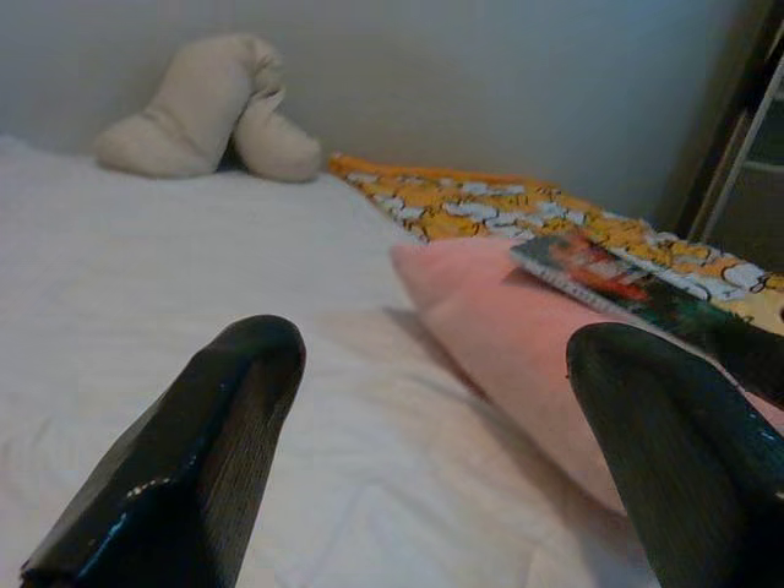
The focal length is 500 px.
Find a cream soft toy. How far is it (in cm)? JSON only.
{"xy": [222, 88], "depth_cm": 105.0}
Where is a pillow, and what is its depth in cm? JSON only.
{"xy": [505, 325], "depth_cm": 43.0}
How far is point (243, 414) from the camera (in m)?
0.072
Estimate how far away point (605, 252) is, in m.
0.496
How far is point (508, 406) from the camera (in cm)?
42.2
